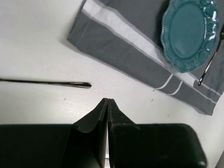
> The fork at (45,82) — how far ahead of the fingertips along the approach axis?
3.0 in
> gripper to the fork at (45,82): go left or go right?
left
